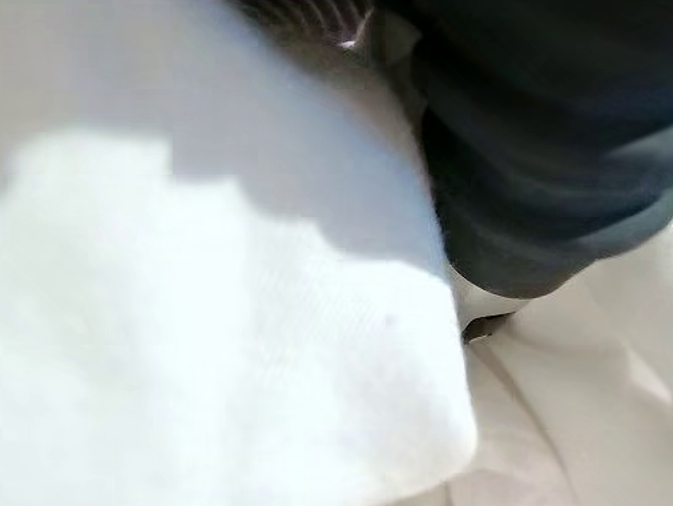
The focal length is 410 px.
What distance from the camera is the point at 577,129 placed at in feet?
0.19

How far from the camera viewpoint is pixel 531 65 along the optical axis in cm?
5.4

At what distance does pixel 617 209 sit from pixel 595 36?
32 mm

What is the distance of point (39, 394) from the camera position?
6.5 cm

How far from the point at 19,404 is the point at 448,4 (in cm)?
8.5

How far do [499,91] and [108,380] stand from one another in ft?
0.24

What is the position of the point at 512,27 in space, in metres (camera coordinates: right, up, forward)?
(0.022, 0.029, 0.052)

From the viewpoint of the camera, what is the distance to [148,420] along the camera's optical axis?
0.07 m

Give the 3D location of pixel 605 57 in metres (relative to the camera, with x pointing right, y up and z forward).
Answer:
(0.033, 0.024, 0.049)

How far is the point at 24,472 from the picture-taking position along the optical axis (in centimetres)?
6.7

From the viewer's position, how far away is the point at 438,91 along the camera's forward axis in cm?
6.6

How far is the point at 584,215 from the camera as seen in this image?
2.71 inches

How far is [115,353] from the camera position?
2.59 inches

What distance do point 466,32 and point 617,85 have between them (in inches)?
0.81

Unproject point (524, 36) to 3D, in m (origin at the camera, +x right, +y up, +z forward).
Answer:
(0.024, 0.027, 0.052)

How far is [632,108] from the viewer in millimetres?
53

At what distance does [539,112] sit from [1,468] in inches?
3.86
